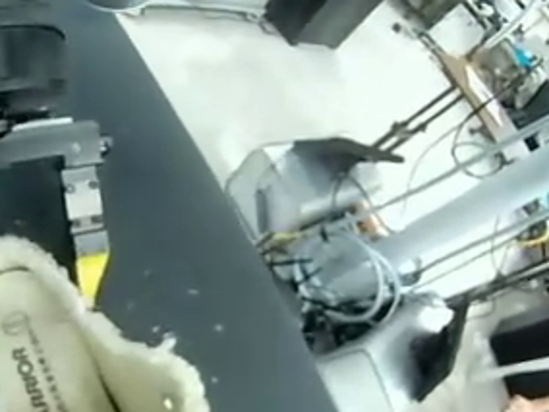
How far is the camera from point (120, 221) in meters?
0.28

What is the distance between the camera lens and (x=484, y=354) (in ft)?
6.22

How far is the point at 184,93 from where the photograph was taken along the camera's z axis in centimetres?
146.5

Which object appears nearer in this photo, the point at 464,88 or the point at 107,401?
the point at 107,401

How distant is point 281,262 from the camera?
109.8cm

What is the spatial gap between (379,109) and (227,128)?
4.050 feet

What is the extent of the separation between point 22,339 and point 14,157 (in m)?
0.10

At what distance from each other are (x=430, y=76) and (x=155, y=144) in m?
3.30

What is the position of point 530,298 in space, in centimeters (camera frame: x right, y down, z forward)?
(191.7, 51.8, 253.9)

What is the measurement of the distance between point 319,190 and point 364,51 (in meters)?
2.06

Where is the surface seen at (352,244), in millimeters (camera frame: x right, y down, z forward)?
(203, 93, 1049)

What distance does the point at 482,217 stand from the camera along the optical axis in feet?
2.92

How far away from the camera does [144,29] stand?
1554 millimetres

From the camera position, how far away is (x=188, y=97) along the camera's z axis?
1.47 metres

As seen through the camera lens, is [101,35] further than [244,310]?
Yes

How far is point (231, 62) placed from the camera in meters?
1.75

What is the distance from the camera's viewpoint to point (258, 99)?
1.71 m

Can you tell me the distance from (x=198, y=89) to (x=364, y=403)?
1218 millimetres

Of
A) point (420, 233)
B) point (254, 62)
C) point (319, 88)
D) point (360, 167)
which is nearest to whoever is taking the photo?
point (420, 233)

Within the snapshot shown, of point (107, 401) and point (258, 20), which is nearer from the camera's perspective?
point (107, 401)

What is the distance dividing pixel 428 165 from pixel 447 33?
6.352 feet

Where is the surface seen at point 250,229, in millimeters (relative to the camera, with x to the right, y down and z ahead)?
(-66, 64, 1119)

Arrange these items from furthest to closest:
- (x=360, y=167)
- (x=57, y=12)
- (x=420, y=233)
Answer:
(x=360, y=167) > (x=420, y=233) > (x=57, y=12)
